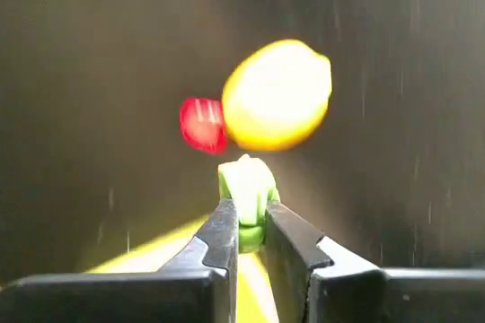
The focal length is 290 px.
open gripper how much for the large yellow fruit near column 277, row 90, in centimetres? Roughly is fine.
7 cm
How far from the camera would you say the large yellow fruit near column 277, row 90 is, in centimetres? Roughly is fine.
17 cm
